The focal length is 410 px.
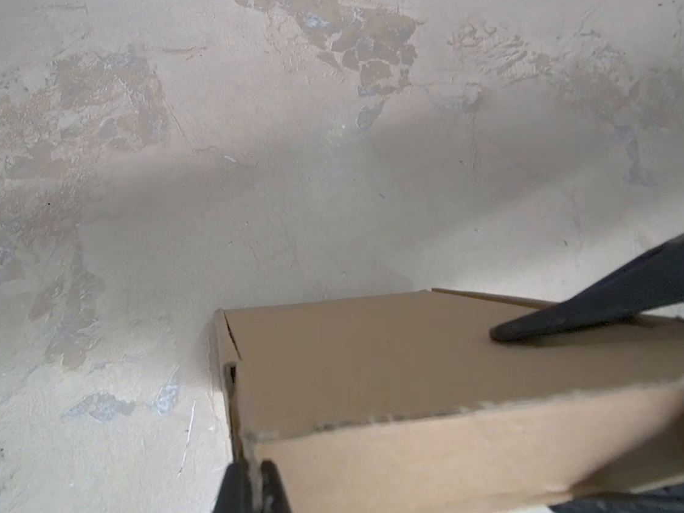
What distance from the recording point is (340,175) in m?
0.319

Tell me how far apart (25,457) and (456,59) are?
0.427 m

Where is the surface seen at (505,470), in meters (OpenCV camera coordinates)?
(0.046, 0.059, 0.135)

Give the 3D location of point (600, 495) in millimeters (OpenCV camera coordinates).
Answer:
(73, 66, 142)

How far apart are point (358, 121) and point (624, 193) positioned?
238mm

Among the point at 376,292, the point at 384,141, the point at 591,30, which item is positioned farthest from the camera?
the point at 591,30

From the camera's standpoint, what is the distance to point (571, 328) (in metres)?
0.163

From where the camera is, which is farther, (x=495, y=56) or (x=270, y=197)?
(x=495, y=56)

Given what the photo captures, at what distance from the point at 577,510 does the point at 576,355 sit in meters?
0.043

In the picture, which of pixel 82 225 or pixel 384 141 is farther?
pixel 384 141

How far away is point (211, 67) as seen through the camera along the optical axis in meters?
0.301

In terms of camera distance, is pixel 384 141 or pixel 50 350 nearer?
pixel 50 350

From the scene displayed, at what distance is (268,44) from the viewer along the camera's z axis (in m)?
0.322

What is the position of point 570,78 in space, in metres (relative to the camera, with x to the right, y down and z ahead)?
(0.195, -0.149, 0.420)

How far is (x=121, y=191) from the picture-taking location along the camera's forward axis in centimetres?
25.7

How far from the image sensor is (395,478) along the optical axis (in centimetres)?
12.1

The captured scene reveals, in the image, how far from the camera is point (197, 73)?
0.969 ft

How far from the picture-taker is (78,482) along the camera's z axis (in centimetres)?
21.4

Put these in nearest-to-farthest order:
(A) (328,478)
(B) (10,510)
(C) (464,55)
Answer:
(A) (328,478) → (B) (10,510) → (C) (464,55)

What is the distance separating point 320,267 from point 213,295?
79mm

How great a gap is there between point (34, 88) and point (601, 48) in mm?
493

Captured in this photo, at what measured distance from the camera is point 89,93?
0.263 m

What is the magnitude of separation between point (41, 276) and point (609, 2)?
1.819 feet
